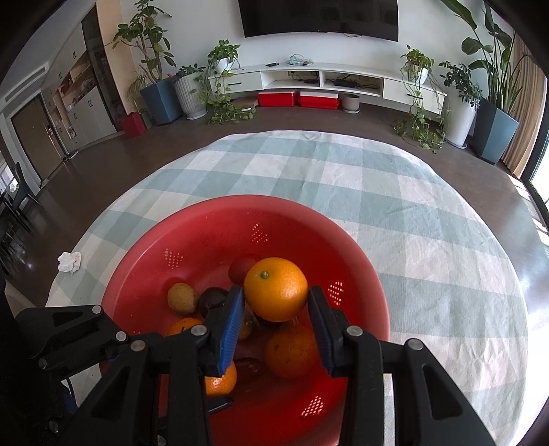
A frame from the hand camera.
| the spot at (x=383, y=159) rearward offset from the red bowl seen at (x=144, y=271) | 12.7cm. |
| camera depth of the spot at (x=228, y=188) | 26.5cm. |
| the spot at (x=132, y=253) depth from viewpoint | 14.3cm. |
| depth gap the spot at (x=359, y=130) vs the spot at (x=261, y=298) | 119.1cm. |
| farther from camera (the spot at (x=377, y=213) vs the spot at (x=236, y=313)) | The spot at (x=377, y=213). |
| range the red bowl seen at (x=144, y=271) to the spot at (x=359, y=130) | 158.2cm. |
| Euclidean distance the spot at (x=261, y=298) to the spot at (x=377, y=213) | 17.1cm. |
